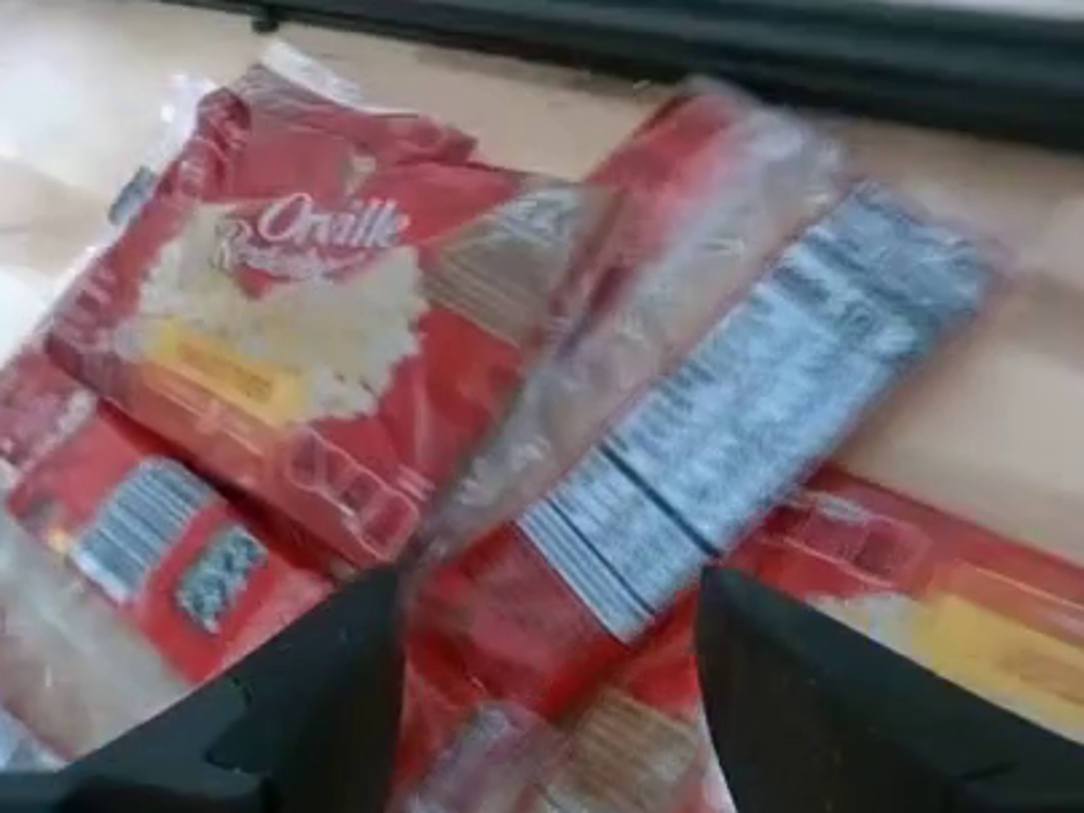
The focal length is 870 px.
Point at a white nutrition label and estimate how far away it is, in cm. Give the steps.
Location: (870, 288)
Edges: (568, 584), (934, 226)
Span in pixels = √((934 - 568)² + (584 - 226)²) = 512 px
Actual span ≈ 11.0 cm
Distance = focal length · actual span / span in pixels = 870 · 11.0 / 512 = 18.7 cm
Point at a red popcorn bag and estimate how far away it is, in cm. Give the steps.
Location: (334, 291)
Edges: (206, 470), (441, 137)
Span in pixels = √((441 - 206)² + (470 - 137)²) = 408 px
Actual span ≈ 11.6 cm
Distance = focal length · actual span / span in pixels = 870 · 11.6 / 408 = 24.7 cm
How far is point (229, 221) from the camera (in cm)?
26.4
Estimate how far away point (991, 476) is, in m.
0.173
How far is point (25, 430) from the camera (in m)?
0.272
